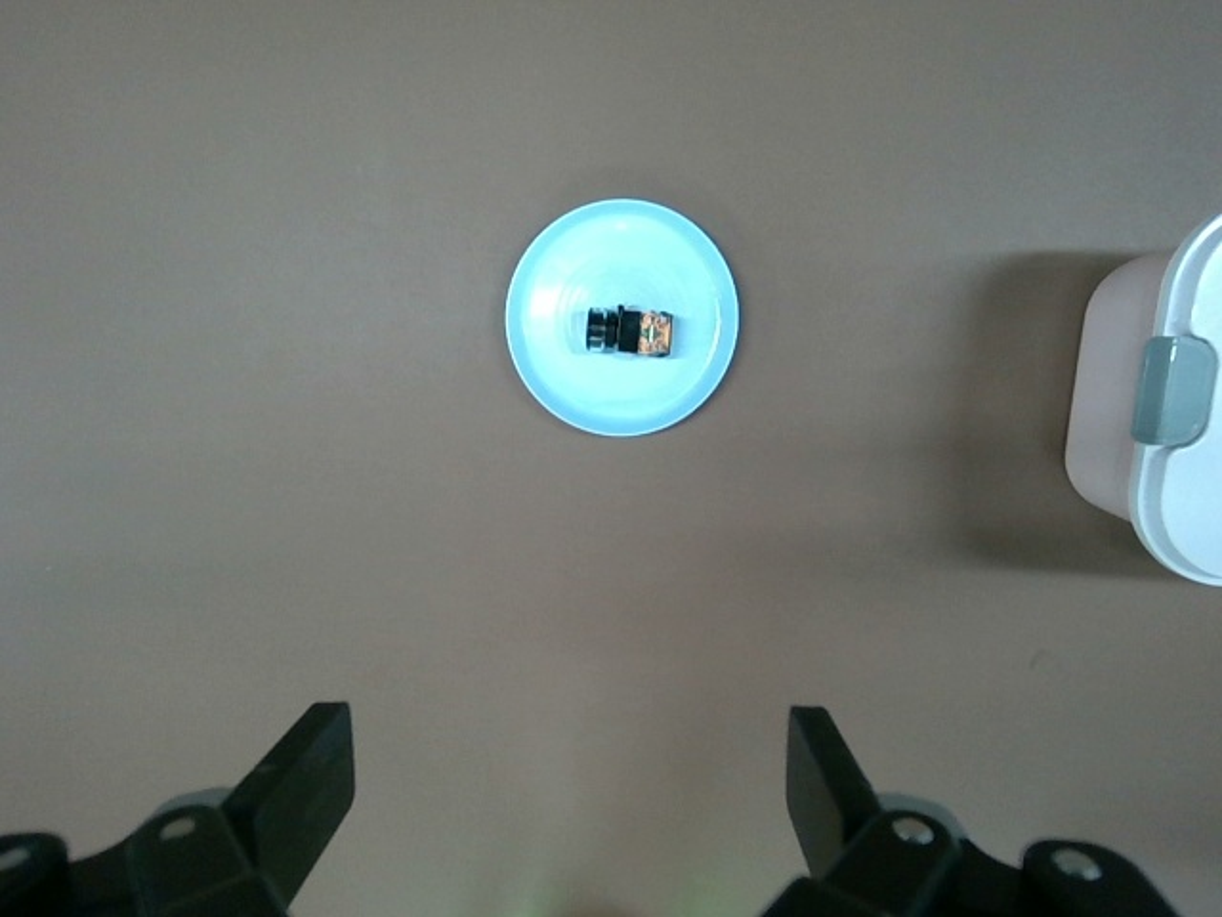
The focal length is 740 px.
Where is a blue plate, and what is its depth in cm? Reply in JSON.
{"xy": [613, 253], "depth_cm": 59.0}
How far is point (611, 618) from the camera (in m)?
0.65
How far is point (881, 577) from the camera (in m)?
0.62
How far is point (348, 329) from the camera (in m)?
0.62
